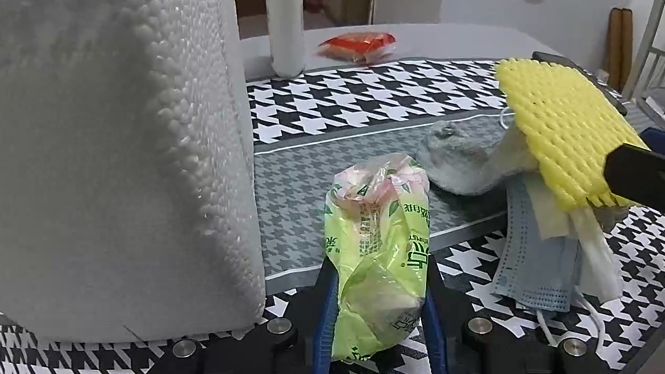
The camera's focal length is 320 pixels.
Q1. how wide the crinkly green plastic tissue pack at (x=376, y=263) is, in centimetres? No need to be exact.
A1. 4 cm.

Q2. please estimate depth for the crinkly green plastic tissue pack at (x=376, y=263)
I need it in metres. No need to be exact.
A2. 0.11 m.

